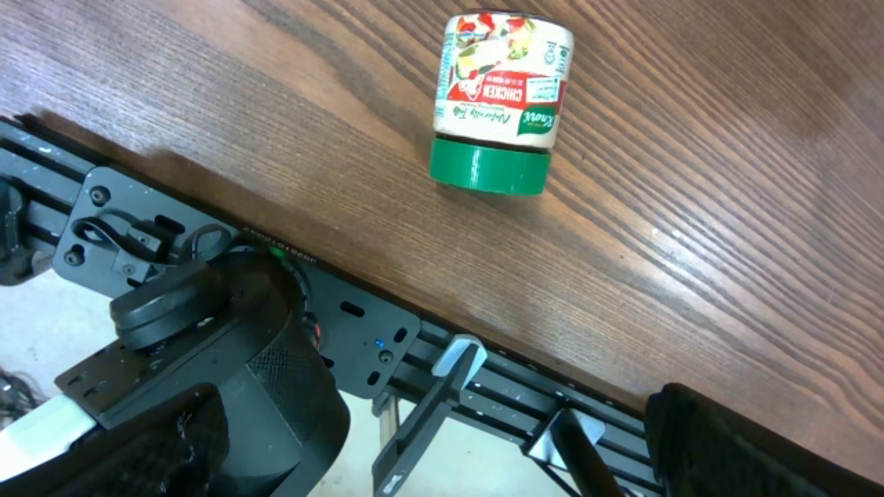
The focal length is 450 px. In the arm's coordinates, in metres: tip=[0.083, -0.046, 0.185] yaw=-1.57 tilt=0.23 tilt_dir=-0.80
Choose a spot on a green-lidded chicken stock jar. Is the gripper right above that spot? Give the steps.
Green-lidded chicken stock jar: at (507, 49)
Where the gripper would land: (391, 208)
Offset right in the picture ≈ 0.052 m
Offset up in the picture ≈ 0.088 m
Picture right, in the arm's axes = (cos(yaw), sin(yaw)) = (cos(-1.57), sin(-1.57)) = (0.001, -1.000)
Picture up, in the arm's axes = (-sin(yaw), cos(yaw)) = (1.000, 0.001)
Move = offset right * picture right + offset up * picture up = 0.052 * (0.001, -1.000) + 0.088 * (1.000, 0.001) = (0.088, -0.052) m
Goal = tip + move = (0.083, -0.046) + (0.088, -0.052) = (0.171, -0.098) m
Distance to move = sqrt(0.088^2 + (-0.052)^2) = 0.102 m
Lined up (within 0.02 m)? 0.102 >= 0.02, so no
